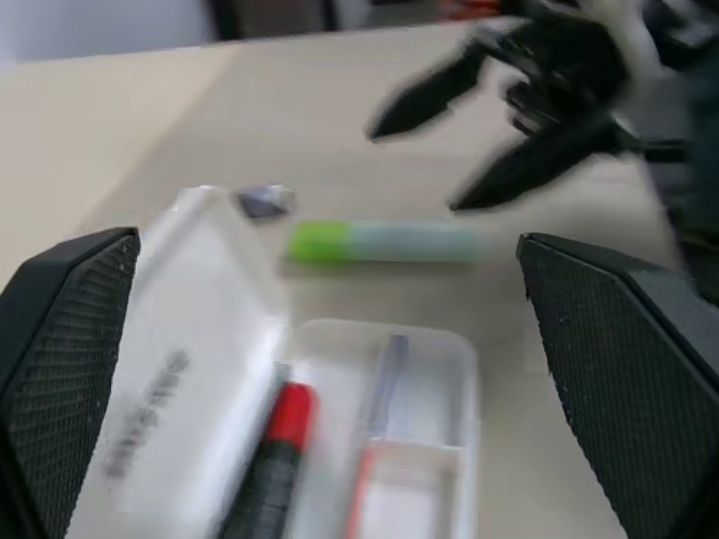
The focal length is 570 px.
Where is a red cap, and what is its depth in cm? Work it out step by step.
Location: (290, 416)
Edges: (274, 410), (310, 420)
Span in pixels = √((310 - 274)² + (420 - 410)²) = 37 px
Actual span ≈ 1.6 cm
Depth = focal length · actual span / span in pixels = 570 · 1.6 / 37 = 24.6 cm
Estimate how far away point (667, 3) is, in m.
0.245
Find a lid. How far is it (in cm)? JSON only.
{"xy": [208, 416], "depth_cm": 22.9}
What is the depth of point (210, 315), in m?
0.241
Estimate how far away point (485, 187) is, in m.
0.239
